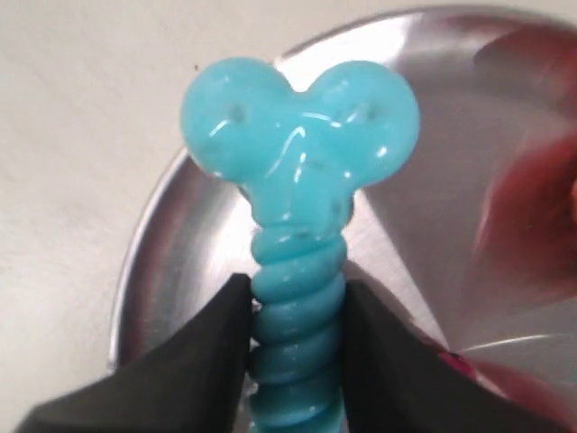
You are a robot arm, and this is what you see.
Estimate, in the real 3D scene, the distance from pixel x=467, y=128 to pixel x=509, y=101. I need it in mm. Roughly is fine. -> 19
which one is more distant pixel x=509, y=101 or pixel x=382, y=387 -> pixel x=509, y=101
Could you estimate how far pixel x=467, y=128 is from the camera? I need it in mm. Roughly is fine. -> 180
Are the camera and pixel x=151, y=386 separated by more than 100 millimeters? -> no
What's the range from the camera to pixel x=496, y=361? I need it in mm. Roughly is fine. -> 176
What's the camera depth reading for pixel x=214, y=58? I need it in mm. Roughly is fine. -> 180
